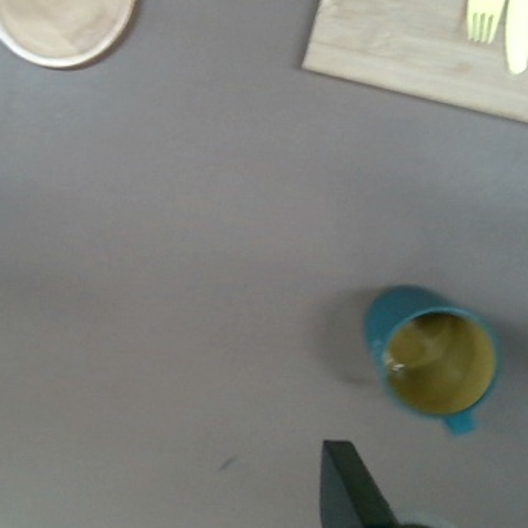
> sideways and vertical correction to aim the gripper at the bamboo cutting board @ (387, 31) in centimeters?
Right 17.3 centimeters, then up 20.8 centimeters.
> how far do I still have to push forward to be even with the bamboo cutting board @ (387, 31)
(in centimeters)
32.8 centimeters.
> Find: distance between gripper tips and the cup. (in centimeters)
39.2 centimeters.
